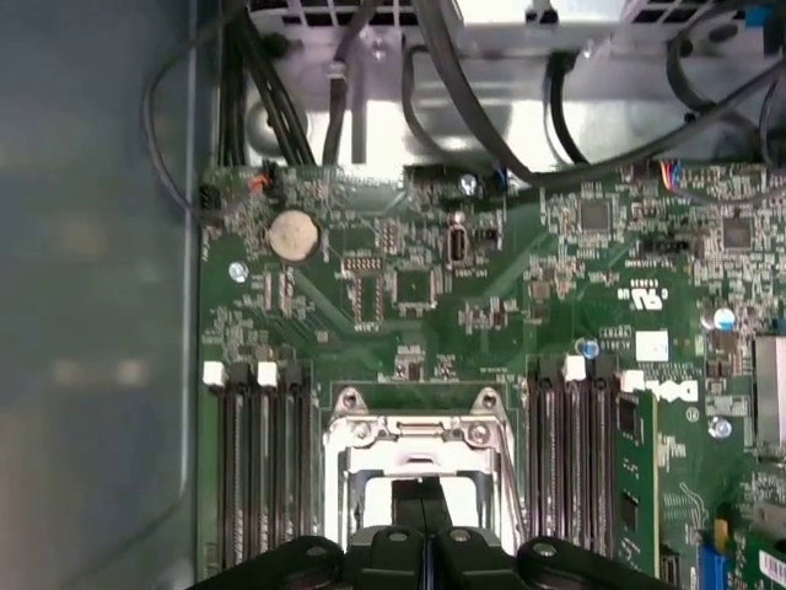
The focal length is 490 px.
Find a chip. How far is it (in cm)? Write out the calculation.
Location: (738, 228)
Edges: (737, 218), (737, 248)
Span in pixels = 248 − 218 = 30 px
Real span ≈ 1.3 cm
Depth = focal length × real span ÷ span in pixels = 490 × 1.3 ÷ 30 = 21.2 cm
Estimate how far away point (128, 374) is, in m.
0.15
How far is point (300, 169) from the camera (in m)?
0.20
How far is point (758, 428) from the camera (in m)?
0.19
